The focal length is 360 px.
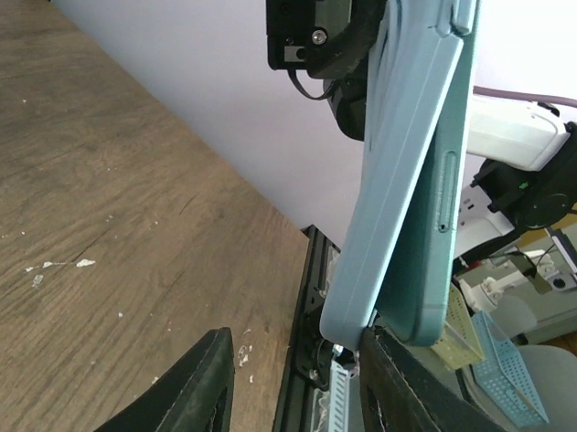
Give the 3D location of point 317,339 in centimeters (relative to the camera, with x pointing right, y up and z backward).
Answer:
(4.7, -19.8, -57.2)

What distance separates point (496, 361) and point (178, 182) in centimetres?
94.8

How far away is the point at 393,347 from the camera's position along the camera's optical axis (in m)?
0.076

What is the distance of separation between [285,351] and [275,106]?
1.576 feet

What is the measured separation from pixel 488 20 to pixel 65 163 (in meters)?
0.710

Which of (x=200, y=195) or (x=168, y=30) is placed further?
(x=168, y=30)

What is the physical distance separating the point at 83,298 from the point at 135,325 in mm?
60

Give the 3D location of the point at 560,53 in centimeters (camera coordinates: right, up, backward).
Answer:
(48.0, 28.7, -62.1)

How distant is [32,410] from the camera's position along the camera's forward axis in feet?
0.926

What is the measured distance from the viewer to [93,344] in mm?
345

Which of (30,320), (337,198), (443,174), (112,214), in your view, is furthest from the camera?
(337,198)

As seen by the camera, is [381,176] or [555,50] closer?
[381,176]

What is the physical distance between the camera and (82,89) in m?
0.573

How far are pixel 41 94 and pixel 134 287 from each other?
316 mm

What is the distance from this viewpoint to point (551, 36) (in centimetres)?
61.2

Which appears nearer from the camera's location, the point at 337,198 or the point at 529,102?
the point at 529,102

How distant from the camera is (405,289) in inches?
3.66

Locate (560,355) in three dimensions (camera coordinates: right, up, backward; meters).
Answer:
(0.887, -0.455, -1.139)

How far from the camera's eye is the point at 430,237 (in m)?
0.084

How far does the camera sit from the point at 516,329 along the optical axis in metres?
1.540

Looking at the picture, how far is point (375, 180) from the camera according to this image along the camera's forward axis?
8.7 cm

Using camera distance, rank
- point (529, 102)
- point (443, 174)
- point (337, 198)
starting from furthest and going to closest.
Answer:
point (337, 198)
point (529, 102)
point (443, 174)

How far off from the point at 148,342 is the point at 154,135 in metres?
0.382
